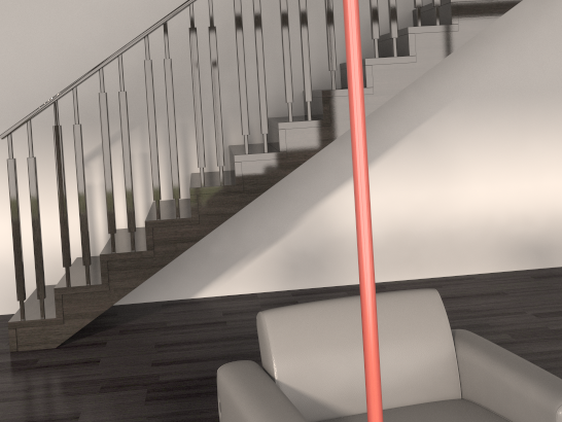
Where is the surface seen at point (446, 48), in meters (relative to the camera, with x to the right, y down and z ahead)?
(1.01, -0.99, 5.48)

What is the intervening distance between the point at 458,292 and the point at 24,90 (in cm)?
326

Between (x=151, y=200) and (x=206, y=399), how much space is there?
229 centimetres

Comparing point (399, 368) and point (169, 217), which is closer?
point (399, 368)

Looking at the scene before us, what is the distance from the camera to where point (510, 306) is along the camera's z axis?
574cm

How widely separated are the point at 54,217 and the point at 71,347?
3.98 feet

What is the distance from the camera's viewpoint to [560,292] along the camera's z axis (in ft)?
19.6

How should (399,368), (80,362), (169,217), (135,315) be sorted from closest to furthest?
(399,368), (80,362), (169,217), (135,315)

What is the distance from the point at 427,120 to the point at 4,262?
3127 millimetres

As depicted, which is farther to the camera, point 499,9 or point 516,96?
point 516,96

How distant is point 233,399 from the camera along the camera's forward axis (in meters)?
2.86

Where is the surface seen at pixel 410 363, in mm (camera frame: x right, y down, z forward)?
(430, 504, 3088)

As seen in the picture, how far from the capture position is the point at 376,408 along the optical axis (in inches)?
37.2

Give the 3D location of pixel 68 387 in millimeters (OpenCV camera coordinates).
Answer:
(-1072, 884, 4750)

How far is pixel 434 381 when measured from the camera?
310cm

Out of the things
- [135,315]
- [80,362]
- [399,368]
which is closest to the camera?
[399,368]

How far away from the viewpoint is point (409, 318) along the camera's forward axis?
313cm

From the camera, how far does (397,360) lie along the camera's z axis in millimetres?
3080

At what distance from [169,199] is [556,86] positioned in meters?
2.92

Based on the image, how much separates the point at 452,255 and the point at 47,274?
9.43ft

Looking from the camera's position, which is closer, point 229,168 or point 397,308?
point 397,308

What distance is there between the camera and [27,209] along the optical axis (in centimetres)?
636

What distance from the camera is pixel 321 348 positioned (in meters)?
3.03
